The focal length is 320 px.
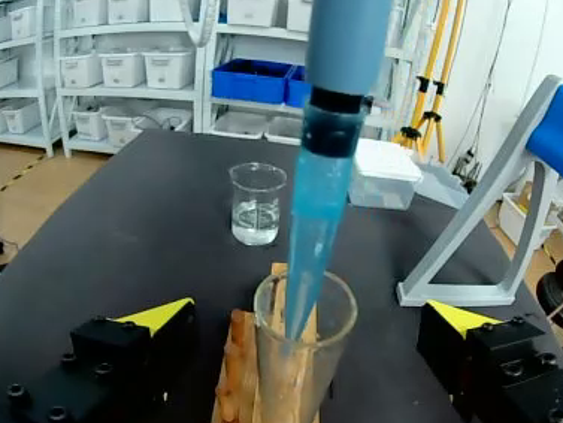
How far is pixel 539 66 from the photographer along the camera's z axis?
1.764 metres

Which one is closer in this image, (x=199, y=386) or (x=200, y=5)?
(x=199, y=386)

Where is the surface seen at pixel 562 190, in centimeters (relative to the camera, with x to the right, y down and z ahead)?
(237.9, -14.1, 189.1)

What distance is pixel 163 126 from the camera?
1.928 meters

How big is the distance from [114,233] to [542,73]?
304.5 centimetres

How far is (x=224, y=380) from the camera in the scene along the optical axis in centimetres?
22.1

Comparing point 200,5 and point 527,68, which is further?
point 527,68

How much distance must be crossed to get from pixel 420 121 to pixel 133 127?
5.739 feet

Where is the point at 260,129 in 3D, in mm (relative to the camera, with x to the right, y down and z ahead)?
(-139, -524, 1974)

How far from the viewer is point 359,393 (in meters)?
0.232

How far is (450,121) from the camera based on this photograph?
216.2 centimetres

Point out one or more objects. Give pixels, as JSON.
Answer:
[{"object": "clear glass test tube", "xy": [305, 362]}]

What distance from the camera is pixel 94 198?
421mm

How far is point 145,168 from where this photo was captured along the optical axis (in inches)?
20.14

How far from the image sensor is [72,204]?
400 millimetres

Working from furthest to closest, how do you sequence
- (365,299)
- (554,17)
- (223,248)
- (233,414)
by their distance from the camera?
(554,17), (223,248), (365,299), (233,414)

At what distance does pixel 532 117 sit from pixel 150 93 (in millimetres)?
1948

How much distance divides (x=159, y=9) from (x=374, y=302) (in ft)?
6.234
